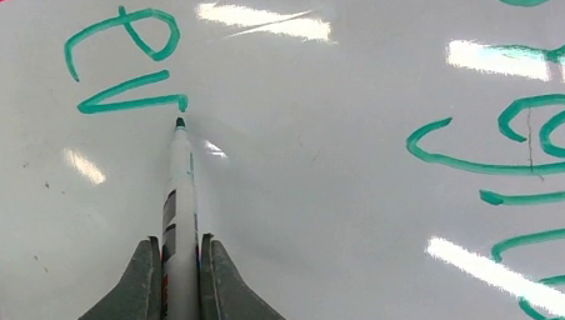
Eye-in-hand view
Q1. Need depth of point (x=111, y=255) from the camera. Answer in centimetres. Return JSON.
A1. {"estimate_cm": 20.9}

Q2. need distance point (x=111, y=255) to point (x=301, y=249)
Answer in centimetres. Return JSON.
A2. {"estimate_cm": 7.6}

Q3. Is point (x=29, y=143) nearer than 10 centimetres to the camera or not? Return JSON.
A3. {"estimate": false}

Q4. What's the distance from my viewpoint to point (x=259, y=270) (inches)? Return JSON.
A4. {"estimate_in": 7.9}

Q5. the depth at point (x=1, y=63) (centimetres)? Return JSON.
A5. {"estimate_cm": 19.6}

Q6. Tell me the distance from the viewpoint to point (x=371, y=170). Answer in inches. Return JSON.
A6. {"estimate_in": 7.3}

